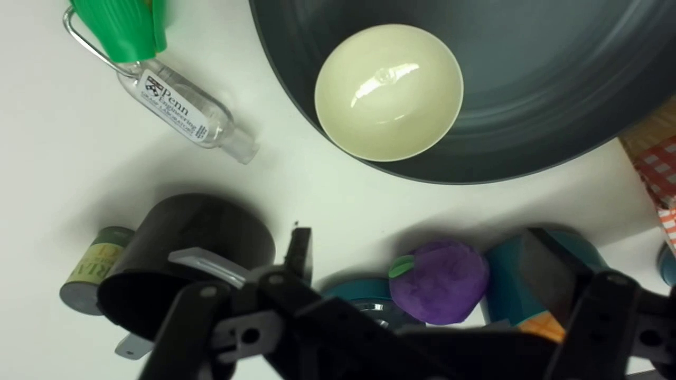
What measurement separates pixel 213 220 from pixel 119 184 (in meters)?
0.093

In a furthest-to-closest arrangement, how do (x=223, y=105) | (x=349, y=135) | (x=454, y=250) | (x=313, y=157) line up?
(x=454, y=250)
(x=313, y=157)
(x=223, y=105)
(x=349, y=135)

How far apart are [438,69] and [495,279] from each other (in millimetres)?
211

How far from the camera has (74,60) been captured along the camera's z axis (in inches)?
10.05

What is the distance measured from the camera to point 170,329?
0.307 feet

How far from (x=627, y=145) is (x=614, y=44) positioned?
0.077 m

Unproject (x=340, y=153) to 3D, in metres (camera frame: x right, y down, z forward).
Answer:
(0.001, -0.029, 0.297)

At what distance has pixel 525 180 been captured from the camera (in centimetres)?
31.4

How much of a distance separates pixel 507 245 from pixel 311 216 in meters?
0.179

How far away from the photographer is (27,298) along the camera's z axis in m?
0.425

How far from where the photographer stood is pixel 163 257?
255 mm

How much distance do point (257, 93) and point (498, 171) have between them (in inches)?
6.83

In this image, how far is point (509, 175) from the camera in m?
0.263

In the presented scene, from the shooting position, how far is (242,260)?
0.286 meters

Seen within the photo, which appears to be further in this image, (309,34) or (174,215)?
(174,215)

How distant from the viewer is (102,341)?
0.485m

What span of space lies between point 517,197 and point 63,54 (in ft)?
1.149

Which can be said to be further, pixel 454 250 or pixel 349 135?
pixel 454 250

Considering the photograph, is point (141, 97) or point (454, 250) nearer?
point (141, 97)

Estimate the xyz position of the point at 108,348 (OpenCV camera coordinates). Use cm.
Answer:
(-29.6, 20.1, 49.6)

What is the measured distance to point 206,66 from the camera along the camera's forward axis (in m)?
0.253

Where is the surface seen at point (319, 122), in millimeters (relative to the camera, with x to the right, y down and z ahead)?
(-12, -43, 242)

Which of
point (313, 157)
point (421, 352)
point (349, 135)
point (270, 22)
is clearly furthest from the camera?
point (313, 157)
